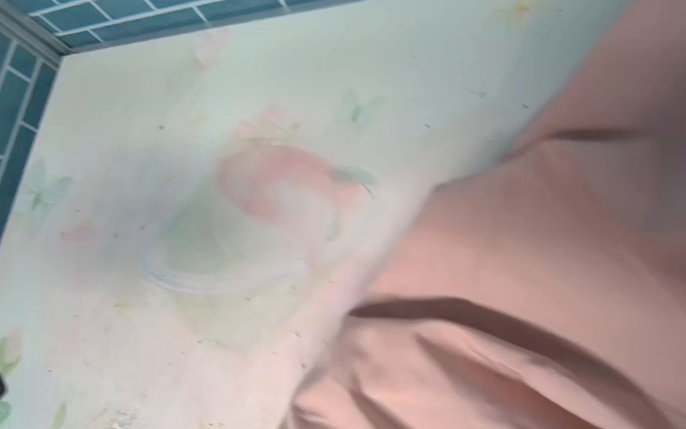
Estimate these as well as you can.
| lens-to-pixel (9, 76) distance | 597 millimeters |
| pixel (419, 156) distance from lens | 365 millimeters |
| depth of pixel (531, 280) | 235 millimeters |
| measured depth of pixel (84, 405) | 401 millimeters |
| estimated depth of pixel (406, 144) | 373 millimeters |
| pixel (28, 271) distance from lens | 509 millimeters |
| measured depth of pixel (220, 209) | 424 millimeters |
